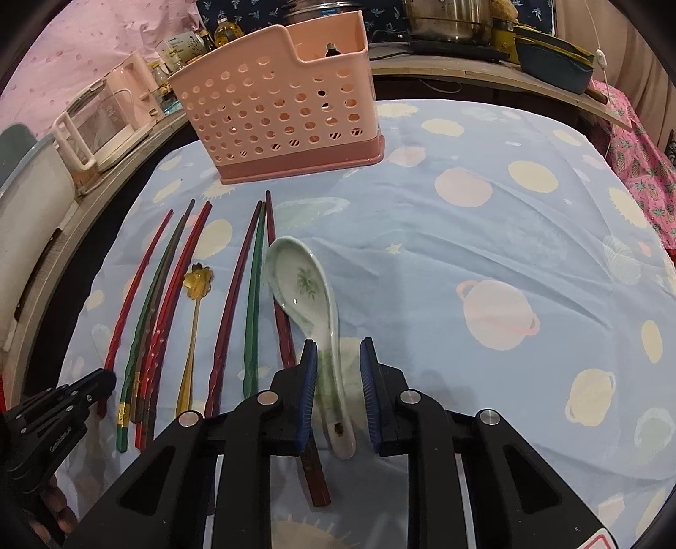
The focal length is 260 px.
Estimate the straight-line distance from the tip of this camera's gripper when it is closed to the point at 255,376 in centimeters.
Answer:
4.9

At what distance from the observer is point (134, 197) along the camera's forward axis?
35.3 cm

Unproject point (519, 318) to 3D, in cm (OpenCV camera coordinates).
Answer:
(9.8, 1.9, 11.8)

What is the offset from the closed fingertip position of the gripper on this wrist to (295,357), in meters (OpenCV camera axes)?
(-0.024, 0.003, 0.006)

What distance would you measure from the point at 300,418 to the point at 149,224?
1.047 feet

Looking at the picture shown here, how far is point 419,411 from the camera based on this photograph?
0.067m

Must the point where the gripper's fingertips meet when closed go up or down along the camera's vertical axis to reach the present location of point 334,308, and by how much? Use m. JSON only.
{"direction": "up", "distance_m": 0.024}

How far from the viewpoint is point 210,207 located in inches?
9.33

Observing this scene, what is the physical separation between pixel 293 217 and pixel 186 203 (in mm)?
164

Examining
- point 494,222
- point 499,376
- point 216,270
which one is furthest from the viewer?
point 216,270

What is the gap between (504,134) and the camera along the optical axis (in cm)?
22.2

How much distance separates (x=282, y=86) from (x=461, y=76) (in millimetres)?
421

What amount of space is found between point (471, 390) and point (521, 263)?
8.6 centimetres

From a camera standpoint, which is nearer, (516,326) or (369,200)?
(516,326)

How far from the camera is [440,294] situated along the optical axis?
5.40 inches

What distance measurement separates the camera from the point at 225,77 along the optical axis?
15.3 centimetres

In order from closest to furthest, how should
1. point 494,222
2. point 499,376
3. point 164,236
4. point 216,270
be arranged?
point 499,376
point 494,222
point 216,270
point 164,236

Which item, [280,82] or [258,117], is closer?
[280,82]

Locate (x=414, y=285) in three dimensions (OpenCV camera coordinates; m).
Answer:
(0.042, 0.001, 0.143)

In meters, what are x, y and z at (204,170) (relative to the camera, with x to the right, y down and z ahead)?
(-0.188, -0.158, 0.305)

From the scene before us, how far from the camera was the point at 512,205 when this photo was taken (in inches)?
6.30

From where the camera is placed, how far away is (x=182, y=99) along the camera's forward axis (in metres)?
0.172

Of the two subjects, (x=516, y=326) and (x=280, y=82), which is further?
(x=280, y=82)

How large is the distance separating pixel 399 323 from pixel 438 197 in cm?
10.6

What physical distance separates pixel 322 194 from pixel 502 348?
17.2cm

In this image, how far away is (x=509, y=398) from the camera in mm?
98

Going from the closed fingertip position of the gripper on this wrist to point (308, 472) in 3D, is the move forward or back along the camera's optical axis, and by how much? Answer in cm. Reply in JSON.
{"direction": "back", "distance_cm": 3.2}
